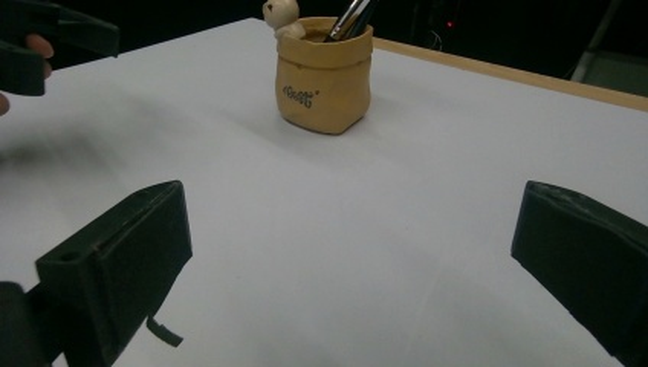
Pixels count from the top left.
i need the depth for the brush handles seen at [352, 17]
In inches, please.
10.4
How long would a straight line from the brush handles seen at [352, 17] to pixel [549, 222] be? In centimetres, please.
23.6
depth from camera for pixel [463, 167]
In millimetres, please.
246
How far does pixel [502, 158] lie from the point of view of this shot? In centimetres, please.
25.3
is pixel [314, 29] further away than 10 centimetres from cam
Yes.
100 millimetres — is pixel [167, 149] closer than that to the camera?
No.
